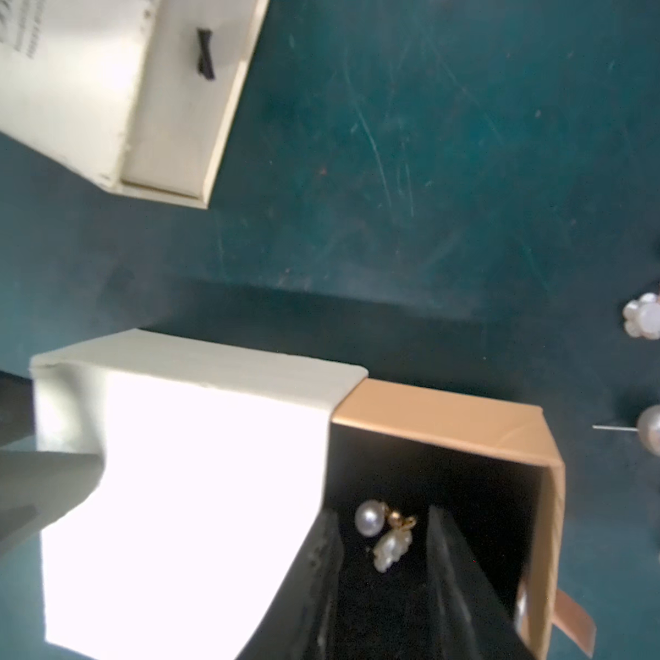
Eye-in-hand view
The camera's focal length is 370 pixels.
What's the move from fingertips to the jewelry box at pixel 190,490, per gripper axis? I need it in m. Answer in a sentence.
Expressed in the hand's own frame, the displacement to the jewelry box at pixel 190,490 is 0.050 m left, 0.003 m up and 0.010 m forward.
